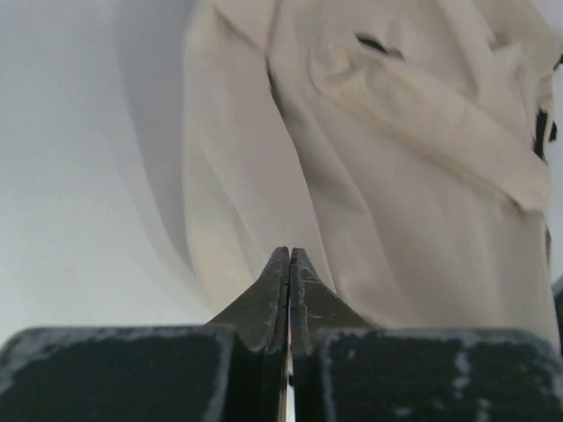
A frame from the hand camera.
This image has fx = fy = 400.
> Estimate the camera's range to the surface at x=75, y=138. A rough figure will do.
23 centimetres
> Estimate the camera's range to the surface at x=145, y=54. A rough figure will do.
25 centimetres
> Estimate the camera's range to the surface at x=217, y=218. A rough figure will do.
24 centimetres
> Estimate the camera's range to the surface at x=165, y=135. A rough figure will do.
26 centimetres
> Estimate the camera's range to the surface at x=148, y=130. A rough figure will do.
25 centimetres
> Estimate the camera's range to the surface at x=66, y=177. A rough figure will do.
23 centimetres
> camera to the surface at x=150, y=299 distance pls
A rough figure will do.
25 centimetres
